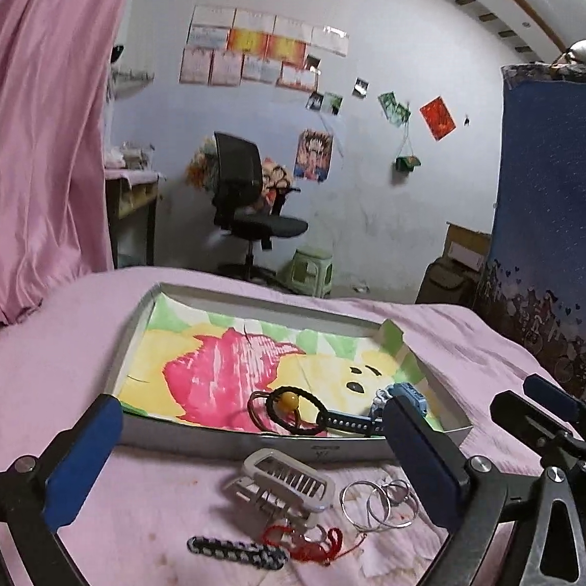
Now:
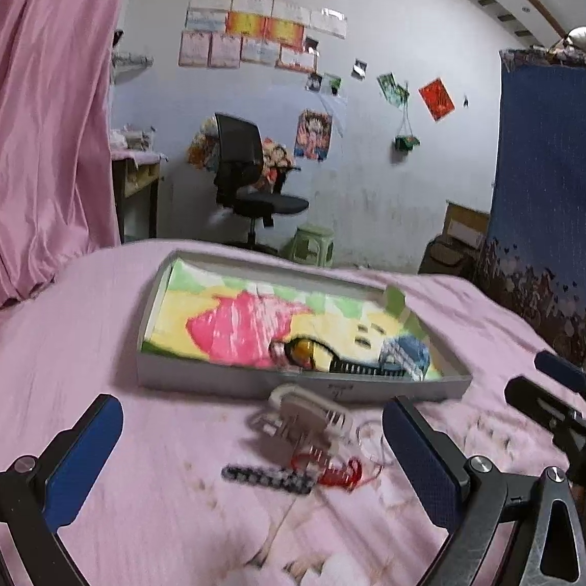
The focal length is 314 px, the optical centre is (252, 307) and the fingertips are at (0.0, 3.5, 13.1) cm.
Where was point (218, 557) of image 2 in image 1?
out of view
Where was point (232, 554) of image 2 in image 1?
out of view
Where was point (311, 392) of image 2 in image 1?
[290, 457]
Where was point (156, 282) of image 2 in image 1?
[135, 320]
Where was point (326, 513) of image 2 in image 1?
out of view
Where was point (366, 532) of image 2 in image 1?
out of view
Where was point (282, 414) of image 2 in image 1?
[257, 481]
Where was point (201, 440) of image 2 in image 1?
[168, 506]
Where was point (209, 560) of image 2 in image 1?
out of view
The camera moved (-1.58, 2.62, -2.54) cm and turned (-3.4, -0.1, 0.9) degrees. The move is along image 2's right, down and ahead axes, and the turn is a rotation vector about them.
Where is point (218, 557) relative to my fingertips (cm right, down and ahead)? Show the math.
Match in image 1: out of view, so can't triangulate
Depth by eye: about 11.3 cm
Right of the camera: about -1.6 cm
Down from the camera: about 11.8 cm
From the fingertips = (right, down, depth) - fingertips = (-1.6, 11.8, 11.3) - (0.0, 3.5, 13.1) = (-1.6, 8.3, -1.8) cm
Between the fingers? no
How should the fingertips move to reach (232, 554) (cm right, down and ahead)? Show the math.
Match in image 1: out of view, so can't triangulate
Depth by eye: about 11.6 cm
Right of the camera: about -1.0 cm
Down from the camera: about 11.8 cm
From the fingertips = (right, down, depth) - fingertips = (-1.0, 11.8, 11.6) - (0.0, 3.5, 13.1) = (-1.0, 8.3, -1.5) cm
Between the fingers? no
